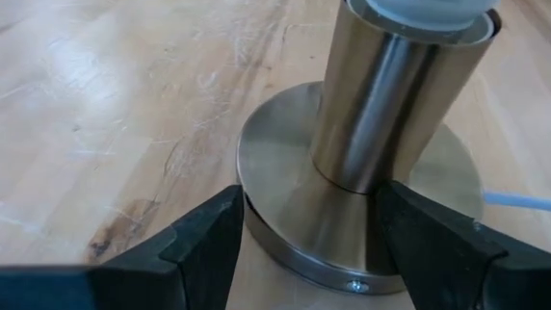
the point at (x=303, y=284) vs the point at (x=427, y=239) closest: point at (x=427, y=239)
the point at (x=383, y=230) vs the point at (x=267, y=84) closest: point at (x=383, y=230)
the point at (x=84, y=101) vs the point at (x=412, y=130) closest: point at (x=412, y=130)
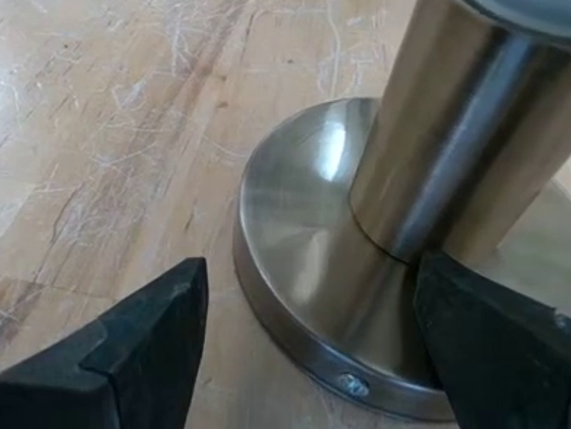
the point at (x=208, y=140) vs the point at (x=26, y=242) closest: point at (x=26, y=242)
